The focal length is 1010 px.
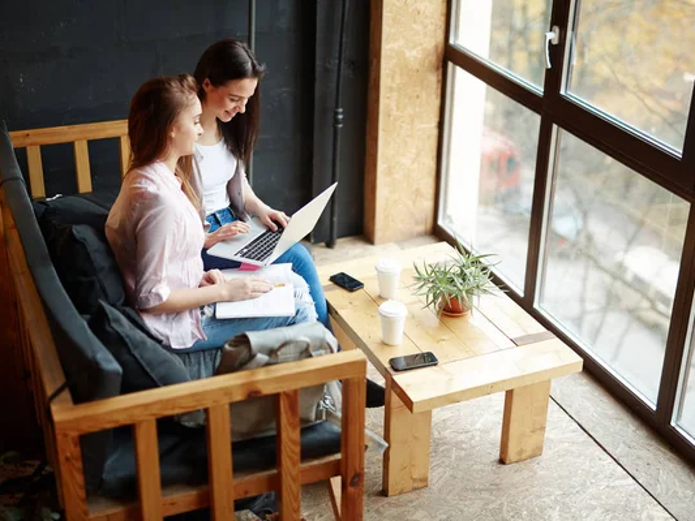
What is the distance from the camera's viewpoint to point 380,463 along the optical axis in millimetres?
3271

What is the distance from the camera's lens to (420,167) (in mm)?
4580

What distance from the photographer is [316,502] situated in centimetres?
306

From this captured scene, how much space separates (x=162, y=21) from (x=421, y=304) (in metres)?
1.56

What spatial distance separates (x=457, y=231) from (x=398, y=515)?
187cm

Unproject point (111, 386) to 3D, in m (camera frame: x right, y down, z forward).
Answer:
(-0.52, 0.28, 2.22)

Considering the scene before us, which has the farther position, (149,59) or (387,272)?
(149,59)

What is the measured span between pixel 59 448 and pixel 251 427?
50 centimetres

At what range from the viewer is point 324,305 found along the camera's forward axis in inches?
129

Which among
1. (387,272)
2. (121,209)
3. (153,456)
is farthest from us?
(387,272)

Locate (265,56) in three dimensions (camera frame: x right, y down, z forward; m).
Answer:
(-0.34, -0.85, 4.18)

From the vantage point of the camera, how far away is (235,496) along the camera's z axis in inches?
99.3

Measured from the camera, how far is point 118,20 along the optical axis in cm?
384

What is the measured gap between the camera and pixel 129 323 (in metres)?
2.50

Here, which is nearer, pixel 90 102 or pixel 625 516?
pixel 625 516

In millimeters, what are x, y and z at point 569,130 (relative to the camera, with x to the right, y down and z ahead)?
(795, -465, 3601)

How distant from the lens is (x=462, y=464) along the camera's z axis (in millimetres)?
3271

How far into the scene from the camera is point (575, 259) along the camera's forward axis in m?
3.78

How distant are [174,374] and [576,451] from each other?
1.55 m

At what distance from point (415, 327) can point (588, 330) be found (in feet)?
2.92

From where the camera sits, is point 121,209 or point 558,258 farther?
point 558,258

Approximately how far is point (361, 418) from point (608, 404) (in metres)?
1.37

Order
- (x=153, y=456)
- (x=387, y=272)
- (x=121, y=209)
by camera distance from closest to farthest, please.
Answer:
(x=153, y=456)
(x=121, y=209)
(x=387, y=272)
